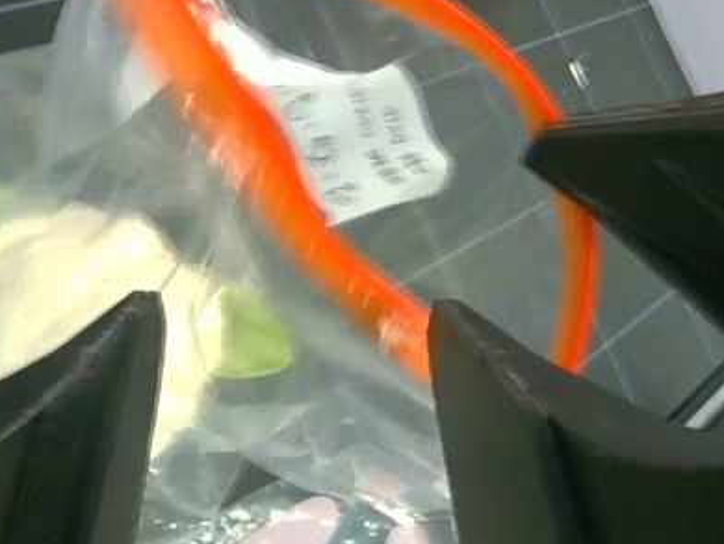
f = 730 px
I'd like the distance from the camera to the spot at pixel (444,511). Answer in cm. 40.0 centimeters
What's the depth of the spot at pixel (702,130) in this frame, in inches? 7.4 inches
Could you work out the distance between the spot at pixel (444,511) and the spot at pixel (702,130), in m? 0.272 meters
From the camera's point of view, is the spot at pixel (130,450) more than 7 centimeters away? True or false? True
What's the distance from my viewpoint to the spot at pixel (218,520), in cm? 34.5 centimeters
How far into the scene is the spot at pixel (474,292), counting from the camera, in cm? 46.4 centimeters
